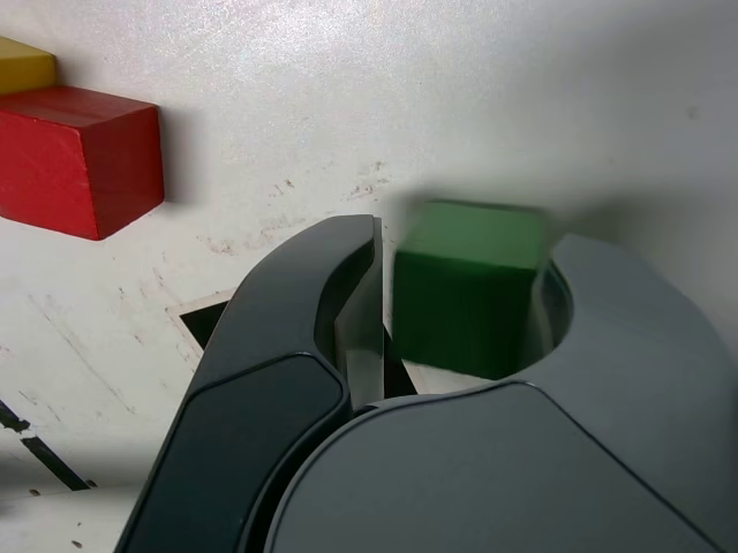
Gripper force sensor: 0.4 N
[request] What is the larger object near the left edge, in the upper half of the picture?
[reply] A red block
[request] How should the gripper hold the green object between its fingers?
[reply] Grip it firmly by opposite sides
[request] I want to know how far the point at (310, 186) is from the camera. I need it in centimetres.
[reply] 17.5 centimeters
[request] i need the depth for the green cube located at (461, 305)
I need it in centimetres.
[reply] 12.0 centimeters
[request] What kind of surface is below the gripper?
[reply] A scuffed white surface
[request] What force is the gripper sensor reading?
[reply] 0.4 N
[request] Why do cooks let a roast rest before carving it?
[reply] So it keeps its juices
